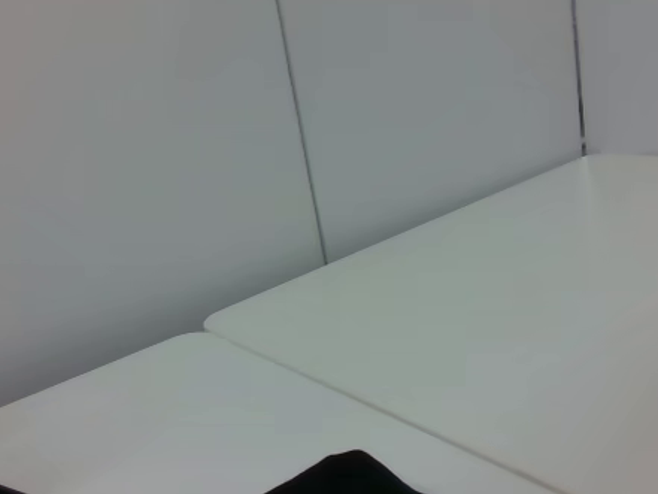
**Question:** From where this photo was taken, how far away is the point at <590, 27>? Answer in mm. Format: JSON
**Answer:** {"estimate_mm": 1120}

**Question:** Distance from camera: which is greater, the point at <282, 366> or the point at <518, 170>? Format: JSON
**Answer:** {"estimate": "point at <518, 170>"}

**Question:** From the camera, how far is the point at <446, 212>? Answer in mm. Format: JSON
**Answer:** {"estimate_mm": 1092}

**Question:** From where this photo was taken, how far away is the point at <421, 445>? Answer in mm. Format: JSON
**Answer:** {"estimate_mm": 593}

**Question:** What's the camera depth reading for the point at <424, 455>? Answer in mm. Format: JSON
**Answer:** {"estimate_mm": 581}

**Question:** Please give distance of the point at <590, 27> from the point at <282, 366>. Answer in mm. Format: JSON
**Answer:** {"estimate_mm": 627}

**Question:** For this image, determine the depth of the point at <578, 285>. Answer in mm. Format: JSON
**Answer:** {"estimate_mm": 798}

